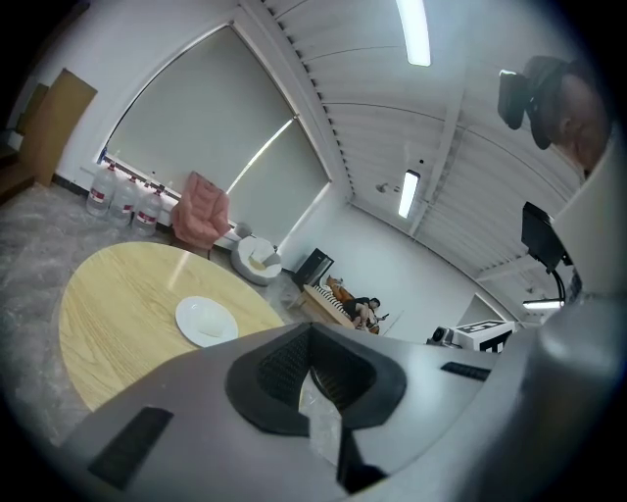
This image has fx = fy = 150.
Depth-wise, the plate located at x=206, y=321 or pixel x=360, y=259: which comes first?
the plate located at x=206, y=321

